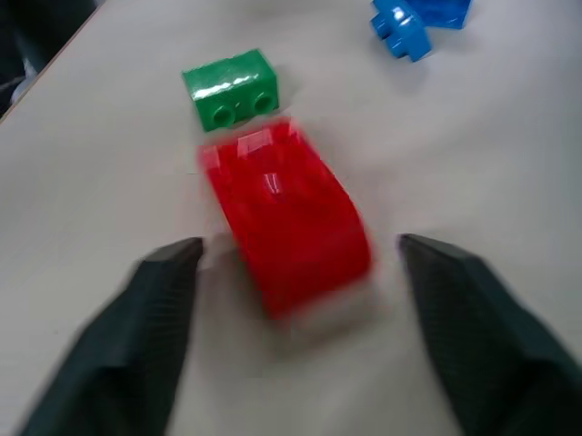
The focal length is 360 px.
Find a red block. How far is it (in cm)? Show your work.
Pixel: (286, 223)
Edge pixels: (233, 236), (342, 187)
Span in pixels = √((342 - 233)² + (236 - 187)²) = 120 px
Physical span ≈ 3.1 cm
Depth = focal length × physical span / span in pixels = 360 × 3.1 / 120 = 9.3 cm
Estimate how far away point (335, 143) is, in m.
0.127
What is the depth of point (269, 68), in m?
0.131
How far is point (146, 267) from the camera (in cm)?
7.6
